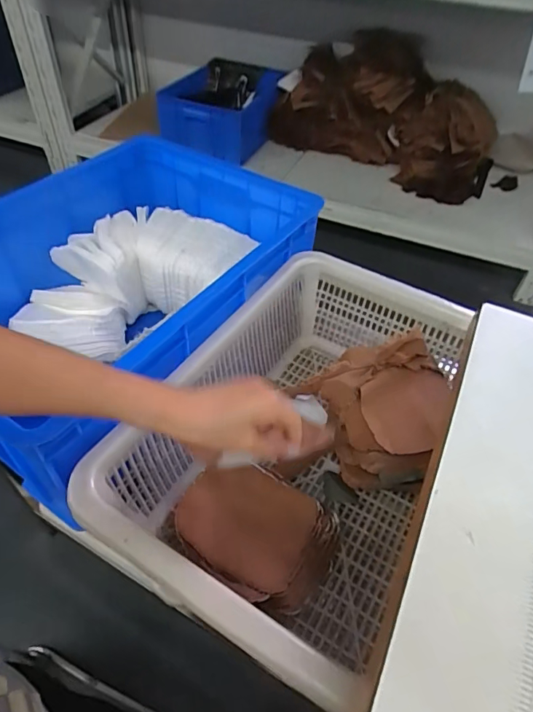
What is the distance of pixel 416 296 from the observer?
0.61 m

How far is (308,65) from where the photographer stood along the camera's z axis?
1965 millimetres

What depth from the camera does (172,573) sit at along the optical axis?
358mm

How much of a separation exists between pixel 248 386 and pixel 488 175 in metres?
2.06

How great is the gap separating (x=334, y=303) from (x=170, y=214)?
0.31 m

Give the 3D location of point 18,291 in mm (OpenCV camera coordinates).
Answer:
(-368, -95, 680)

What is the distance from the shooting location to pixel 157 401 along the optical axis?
335 millimetres

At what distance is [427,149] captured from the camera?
1.86 meters

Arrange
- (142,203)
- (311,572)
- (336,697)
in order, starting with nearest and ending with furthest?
(336,697)
(311,572)
(142,203)

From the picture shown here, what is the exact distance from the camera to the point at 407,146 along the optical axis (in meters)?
1.89

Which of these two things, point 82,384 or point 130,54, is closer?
point 82,384

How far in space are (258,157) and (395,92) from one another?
2.032 feet

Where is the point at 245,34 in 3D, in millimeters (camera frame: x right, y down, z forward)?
(-99, -1479, 2114)

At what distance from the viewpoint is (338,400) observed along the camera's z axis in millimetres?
539

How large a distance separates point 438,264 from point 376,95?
72.9 cm

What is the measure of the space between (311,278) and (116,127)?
1.75m

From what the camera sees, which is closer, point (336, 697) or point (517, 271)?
point (336, 697)

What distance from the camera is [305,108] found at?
2.03 metres

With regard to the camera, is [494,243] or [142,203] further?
[494,243]

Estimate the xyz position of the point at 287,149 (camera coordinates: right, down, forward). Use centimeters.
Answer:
(9.7, -93.4, 207.1)

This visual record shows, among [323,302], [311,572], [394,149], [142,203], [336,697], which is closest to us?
[336,697]

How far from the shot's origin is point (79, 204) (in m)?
0.70

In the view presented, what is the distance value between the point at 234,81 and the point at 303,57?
1.164ft
